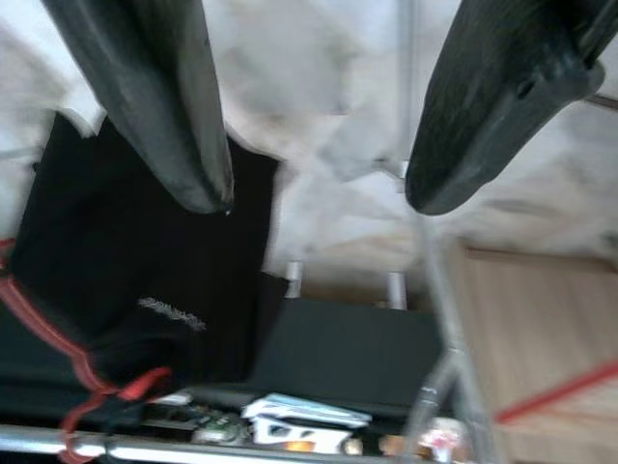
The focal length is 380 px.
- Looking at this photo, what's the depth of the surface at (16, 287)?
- The camera is 43.8 centimeters from the surface at (16, 287).
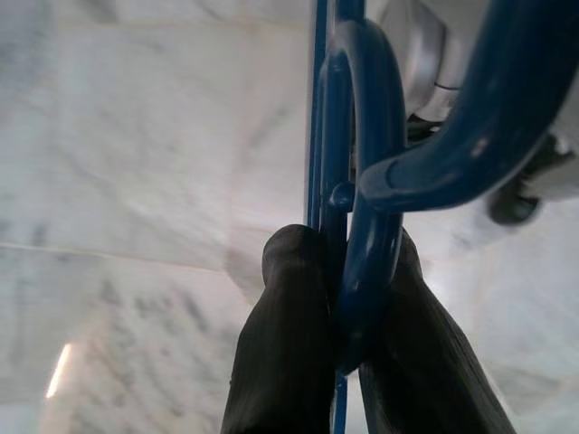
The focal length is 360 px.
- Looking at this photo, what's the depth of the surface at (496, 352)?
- The camera is 65.7 centimeters from the surface at (496, 352).
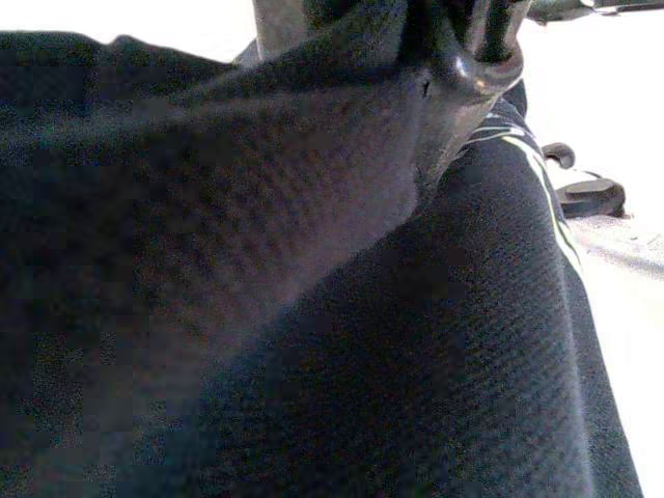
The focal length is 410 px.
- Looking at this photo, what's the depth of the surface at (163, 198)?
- The camera is 5.6 centimeters from the surface at (163, 198).
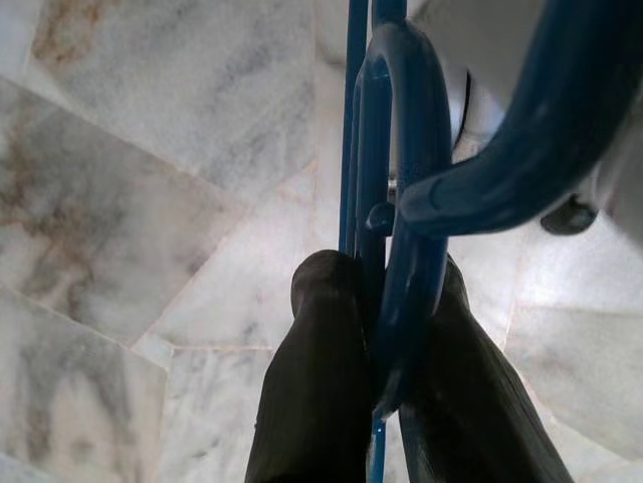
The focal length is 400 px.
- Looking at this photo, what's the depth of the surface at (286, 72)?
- The camera is 56.1 centimeters from the surface at (286, 72).
